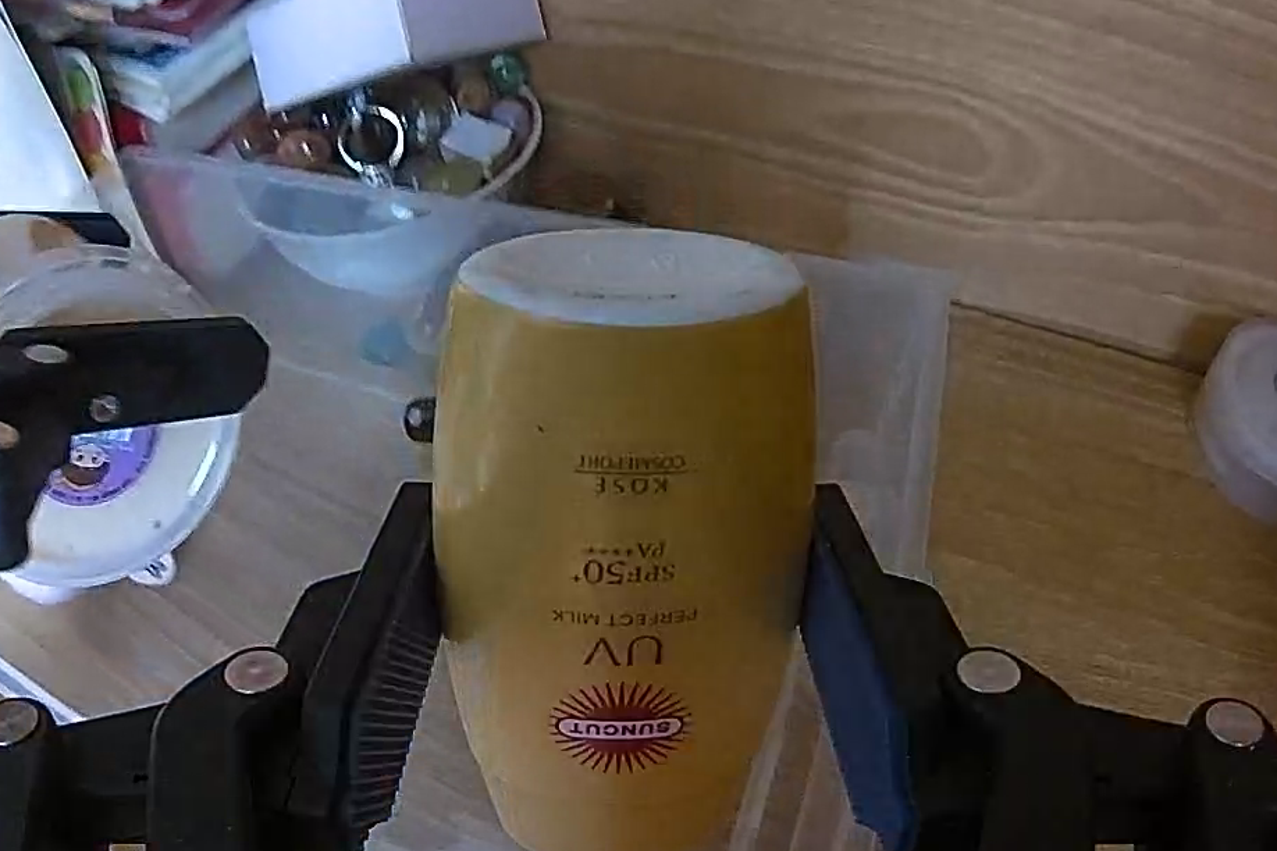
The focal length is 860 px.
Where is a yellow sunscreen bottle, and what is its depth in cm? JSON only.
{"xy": [619, 526], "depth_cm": 8.7}
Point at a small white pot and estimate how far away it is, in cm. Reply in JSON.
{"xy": [1276, 417], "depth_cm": 21.1}
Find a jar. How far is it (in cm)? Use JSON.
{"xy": [99, 472], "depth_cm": 14.1}
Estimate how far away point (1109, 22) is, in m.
0.211
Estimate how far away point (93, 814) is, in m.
0.060
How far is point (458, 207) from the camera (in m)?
0.221
